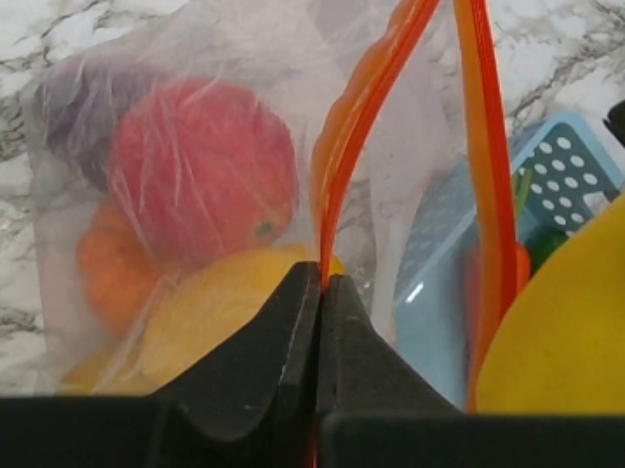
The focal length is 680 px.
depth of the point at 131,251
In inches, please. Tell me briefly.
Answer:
About 13.4 inches from the camera.
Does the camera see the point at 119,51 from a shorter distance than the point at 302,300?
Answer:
No.
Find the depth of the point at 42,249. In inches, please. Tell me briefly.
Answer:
Depth: 14.1 inches.
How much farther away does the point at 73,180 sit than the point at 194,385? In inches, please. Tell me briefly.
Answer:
The point at 73,180 is farther by 10.8 inches.
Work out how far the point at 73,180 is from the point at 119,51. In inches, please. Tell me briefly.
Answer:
The distance is about 2.9 inches.
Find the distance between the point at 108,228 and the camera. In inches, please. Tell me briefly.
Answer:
13.7 inches or so.
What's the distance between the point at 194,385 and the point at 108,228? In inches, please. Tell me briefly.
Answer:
Roughly 11.0 inches in a straight line.
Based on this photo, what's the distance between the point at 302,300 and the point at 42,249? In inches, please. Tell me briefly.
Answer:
The distance is about 10.7 inches.
